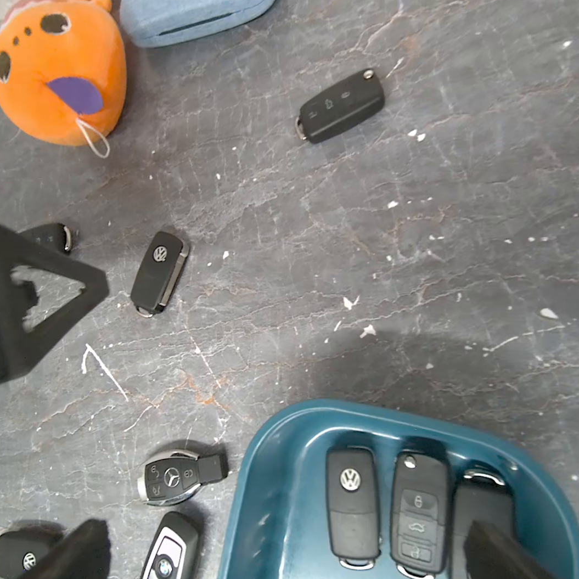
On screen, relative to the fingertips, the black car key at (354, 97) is higher.
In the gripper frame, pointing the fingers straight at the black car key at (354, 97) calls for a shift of 4 centimeters to the right and 11 centimeters up.
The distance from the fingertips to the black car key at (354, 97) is 28 centimeters.
